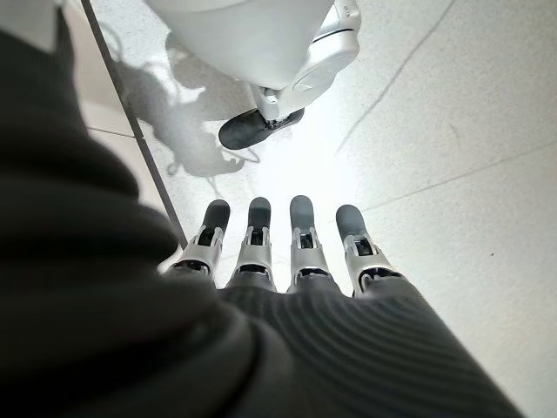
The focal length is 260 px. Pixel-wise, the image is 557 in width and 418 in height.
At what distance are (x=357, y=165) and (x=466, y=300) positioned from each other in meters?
0.39

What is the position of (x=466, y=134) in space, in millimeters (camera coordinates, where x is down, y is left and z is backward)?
(-155, -427, -519)

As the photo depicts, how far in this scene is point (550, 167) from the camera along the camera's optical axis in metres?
0.51

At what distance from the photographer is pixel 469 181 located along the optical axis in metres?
0.53

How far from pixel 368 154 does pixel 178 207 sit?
0.42 m

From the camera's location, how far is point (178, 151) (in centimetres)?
54.5

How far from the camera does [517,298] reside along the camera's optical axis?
0.56m

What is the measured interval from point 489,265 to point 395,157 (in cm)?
31.7

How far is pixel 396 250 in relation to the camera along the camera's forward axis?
0.57 m

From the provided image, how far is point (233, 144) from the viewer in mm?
523

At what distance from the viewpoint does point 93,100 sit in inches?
14.91

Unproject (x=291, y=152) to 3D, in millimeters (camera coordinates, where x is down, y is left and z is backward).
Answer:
(-124, -78, -547)

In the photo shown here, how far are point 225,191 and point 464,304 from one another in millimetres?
591

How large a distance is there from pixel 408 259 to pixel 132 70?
707mm

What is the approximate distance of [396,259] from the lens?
1.876 feet

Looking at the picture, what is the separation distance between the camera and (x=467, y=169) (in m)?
0.53

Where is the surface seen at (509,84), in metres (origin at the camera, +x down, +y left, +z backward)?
(-0.252, -0.503, -0.496)

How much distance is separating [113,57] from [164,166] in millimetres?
235
